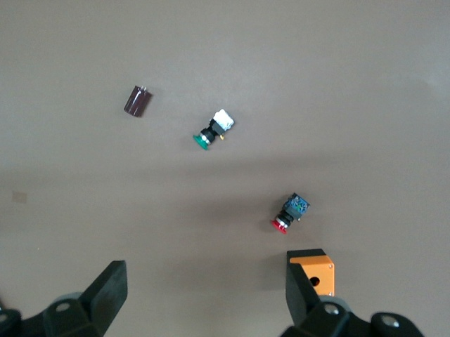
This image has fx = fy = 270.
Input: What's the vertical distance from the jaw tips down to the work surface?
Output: approx. 15.0 inches
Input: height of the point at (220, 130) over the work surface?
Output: approx. 1.0 inches
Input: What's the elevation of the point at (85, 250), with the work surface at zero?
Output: approx. 0.0 inches
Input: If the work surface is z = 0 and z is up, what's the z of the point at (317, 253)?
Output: approx. 0.6 inches
